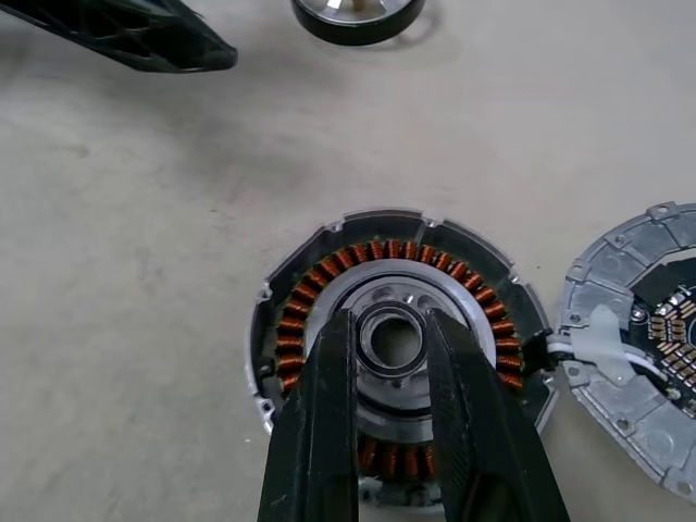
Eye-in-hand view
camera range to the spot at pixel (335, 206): 17.7 cm
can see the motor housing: yes
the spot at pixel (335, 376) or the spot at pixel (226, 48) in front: the spot at pixel (335, 376)
